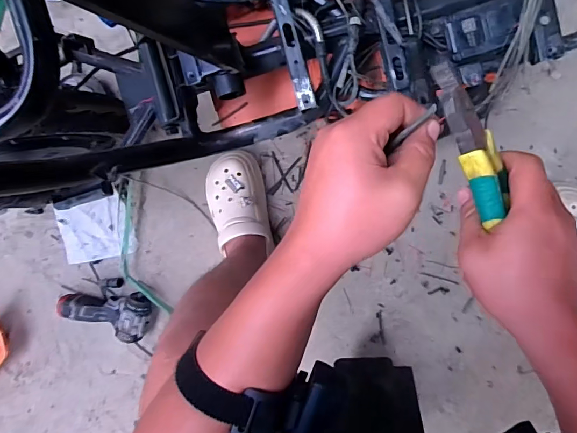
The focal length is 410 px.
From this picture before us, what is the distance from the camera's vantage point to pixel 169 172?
0.893 meters

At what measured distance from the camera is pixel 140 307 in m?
0.914

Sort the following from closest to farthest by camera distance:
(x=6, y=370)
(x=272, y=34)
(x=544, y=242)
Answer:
(x=544, y=242)
(x=272, y=34)
(x=6, y=370)

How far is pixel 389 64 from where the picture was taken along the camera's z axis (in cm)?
52.1

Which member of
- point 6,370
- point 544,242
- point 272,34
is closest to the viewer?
point 544,242

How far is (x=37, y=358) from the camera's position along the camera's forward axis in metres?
1.002

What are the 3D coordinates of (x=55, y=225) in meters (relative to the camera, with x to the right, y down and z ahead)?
(-0.526, 0.021, 0.974)

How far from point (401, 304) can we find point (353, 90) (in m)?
0.510

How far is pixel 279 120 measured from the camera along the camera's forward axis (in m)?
0.572

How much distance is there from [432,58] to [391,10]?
85mm

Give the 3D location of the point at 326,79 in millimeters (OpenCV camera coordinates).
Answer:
(50, -180, 541)

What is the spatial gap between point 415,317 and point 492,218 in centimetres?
62.7

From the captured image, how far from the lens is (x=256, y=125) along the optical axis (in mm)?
576

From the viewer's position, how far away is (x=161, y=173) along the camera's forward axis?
91.8 cm

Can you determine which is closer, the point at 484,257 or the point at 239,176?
the point at 484,257

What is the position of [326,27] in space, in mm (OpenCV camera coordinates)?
(51, -250, 547)

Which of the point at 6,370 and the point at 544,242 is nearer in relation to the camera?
the point at 544,242

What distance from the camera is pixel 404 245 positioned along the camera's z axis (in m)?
0.863

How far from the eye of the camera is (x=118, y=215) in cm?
91.7

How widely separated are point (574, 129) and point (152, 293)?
93.1cm

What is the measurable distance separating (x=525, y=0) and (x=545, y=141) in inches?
15.92

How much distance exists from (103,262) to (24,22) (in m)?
0.849

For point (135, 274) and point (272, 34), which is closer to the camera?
point (272, 34)
